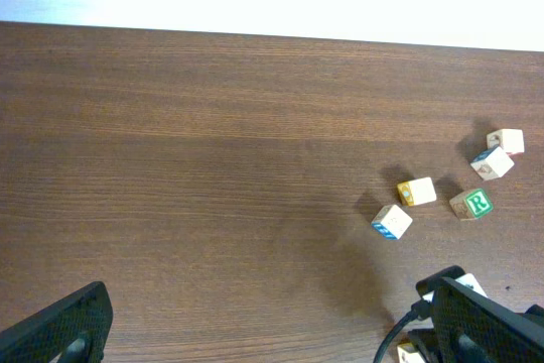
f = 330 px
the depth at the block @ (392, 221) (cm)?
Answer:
39.3 centimetres
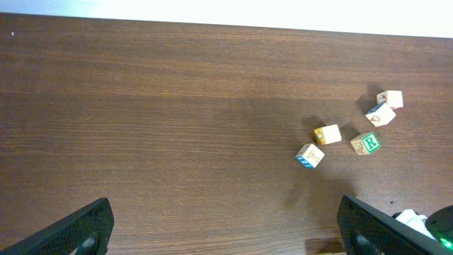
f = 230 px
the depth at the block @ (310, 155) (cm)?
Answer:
39.3 centimetres
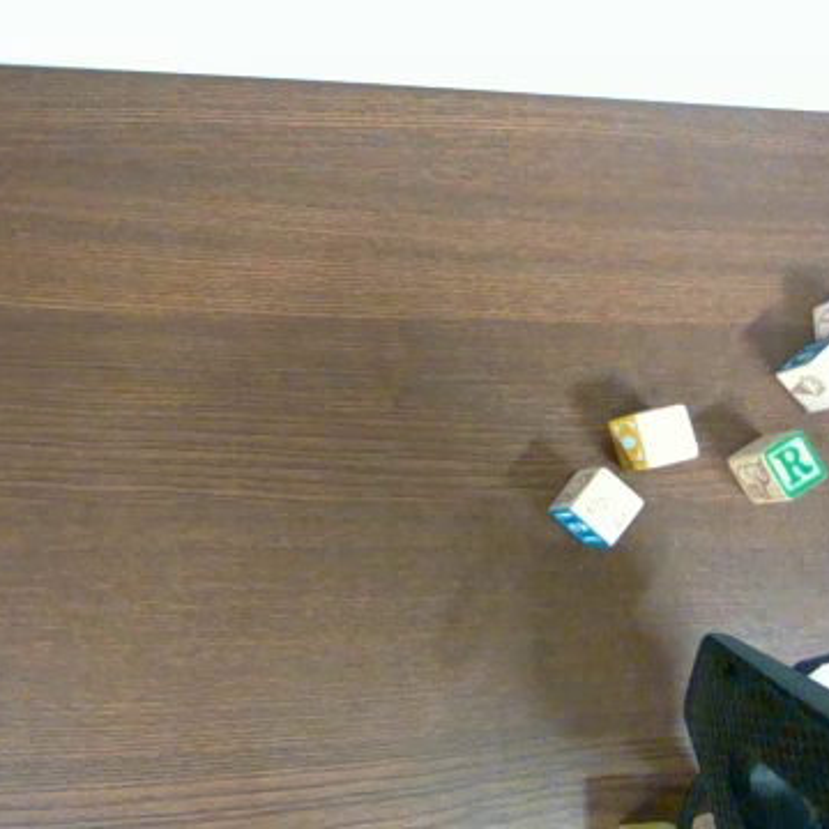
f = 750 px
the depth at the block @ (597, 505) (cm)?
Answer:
39.3 centimetres
